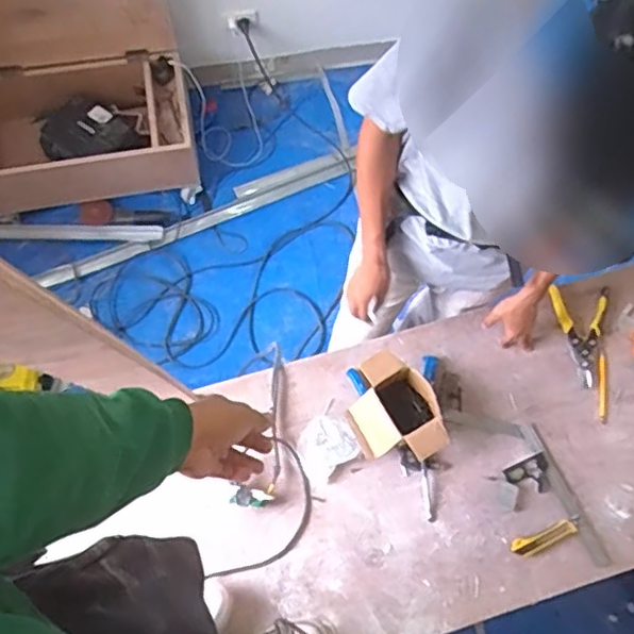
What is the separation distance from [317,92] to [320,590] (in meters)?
1.680

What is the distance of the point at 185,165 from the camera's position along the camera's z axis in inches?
82.84

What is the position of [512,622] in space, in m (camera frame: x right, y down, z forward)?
(0.551, 0.863, 1.912)

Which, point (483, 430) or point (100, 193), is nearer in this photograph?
point (483, 430)

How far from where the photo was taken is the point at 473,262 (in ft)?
4.181

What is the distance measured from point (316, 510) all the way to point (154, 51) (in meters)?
1.494

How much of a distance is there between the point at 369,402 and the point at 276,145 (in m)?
1.294

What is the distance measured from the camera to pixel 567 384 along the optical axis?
1.426 meters

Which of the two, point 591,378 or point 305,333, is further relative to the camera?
point 305,333

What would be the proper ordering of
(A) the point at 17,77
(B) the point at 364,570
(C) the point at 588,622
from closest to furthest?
(B) the point at 364,570
(C) the point at 588,622
(A) the point at 17,77

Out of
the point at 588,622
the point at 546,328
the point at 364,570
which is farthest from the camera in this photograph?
the point at 588,622

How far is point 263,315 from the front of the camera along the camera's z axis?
2188 millimetres

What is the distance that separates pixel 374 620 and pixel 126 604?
0.814 meters

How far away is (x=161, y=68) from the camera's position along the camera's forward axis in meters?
2.119

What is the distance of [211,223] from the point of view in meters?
2.272

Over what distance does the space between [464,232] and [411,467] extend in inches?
19.35

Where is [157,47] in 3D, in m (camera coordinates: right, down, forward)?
(-0.488, -0.828, 2.080)

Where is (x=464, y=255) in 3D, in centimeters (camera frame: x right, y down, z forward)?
(27.4, -11.4, 126.0)

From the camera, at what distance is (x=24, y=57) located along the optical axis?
81.09 inches

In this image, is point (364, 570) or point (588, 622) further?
point (588, 622)

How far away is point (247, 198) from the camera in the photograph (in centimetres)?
231.0

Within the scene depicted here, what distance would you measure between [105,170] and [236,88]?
0.535 meters

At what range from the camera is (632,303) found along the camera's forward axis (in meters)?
1.462
